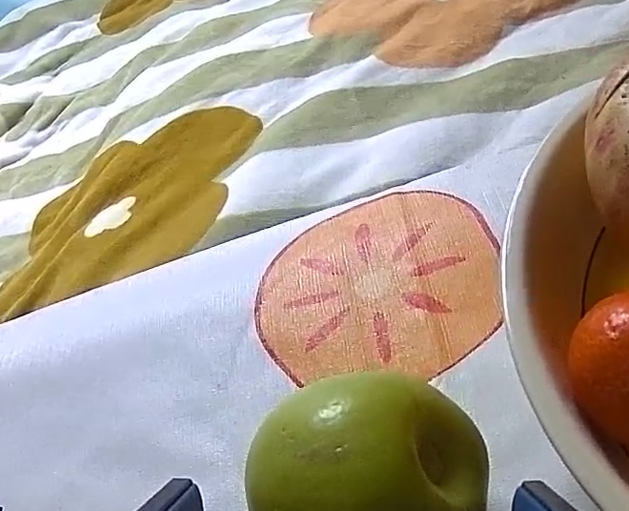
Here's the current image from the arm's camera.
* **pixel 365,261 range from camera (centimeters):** 23.6
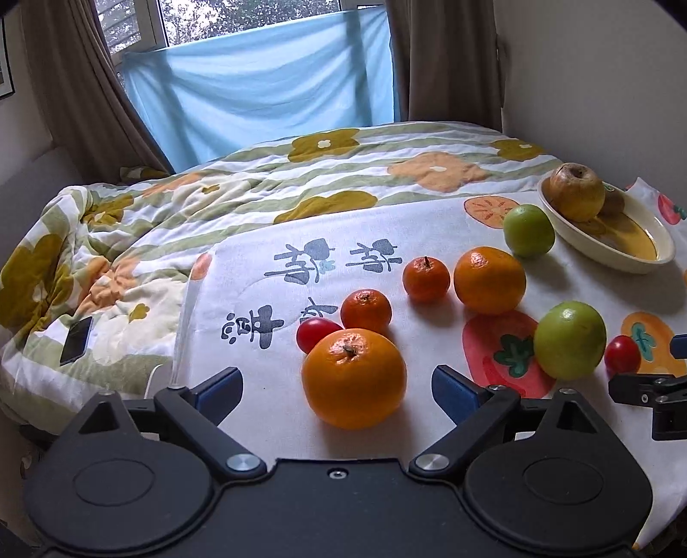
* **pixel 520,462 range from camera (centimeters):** 5.5
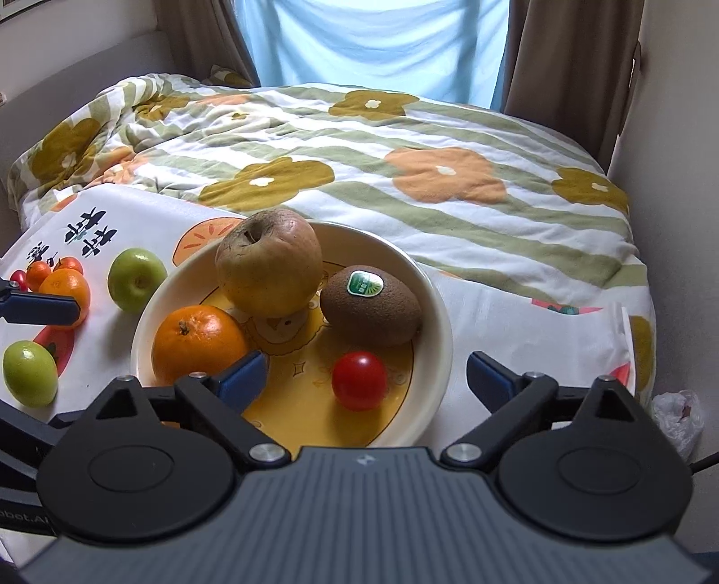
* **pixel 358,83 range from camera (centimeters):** 137.6
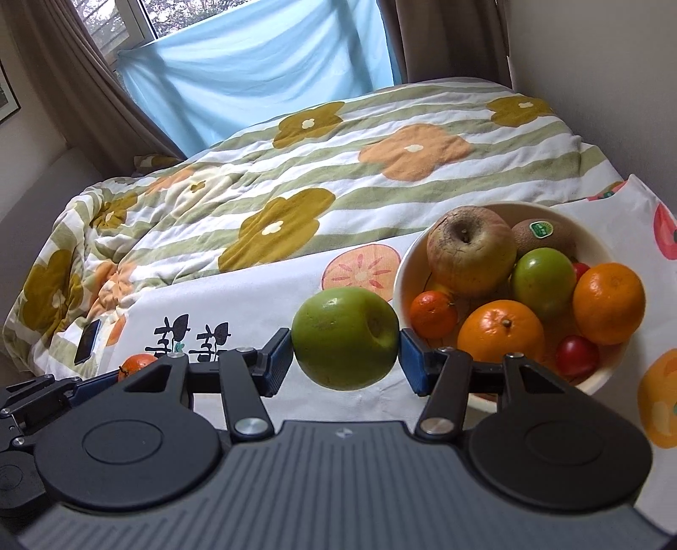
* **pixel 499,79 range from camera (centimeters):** 112.8
